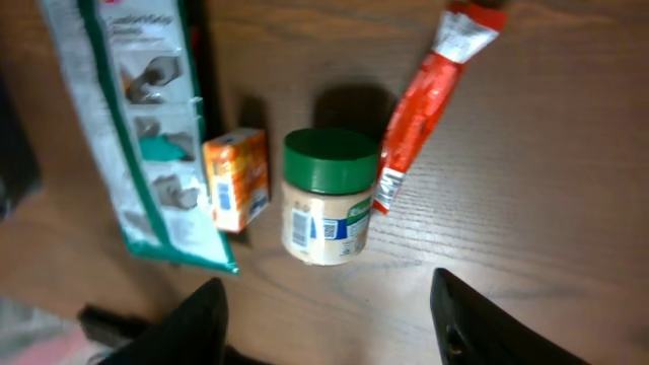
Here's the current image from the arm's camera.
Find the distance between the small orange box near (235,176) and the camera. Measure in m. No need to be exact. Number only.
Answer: 0.25
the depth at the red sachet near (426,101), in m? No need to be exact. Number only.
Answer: 0.21
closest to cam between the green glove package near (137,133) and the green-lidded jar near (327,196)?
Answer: green-lidded jar
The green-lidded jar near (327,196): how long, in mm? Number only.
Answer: 97
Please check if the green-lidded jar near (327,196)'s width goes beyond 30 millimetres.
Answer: Yes.
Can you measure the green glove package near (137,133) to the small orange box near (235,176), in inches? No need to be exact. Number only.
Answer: 4
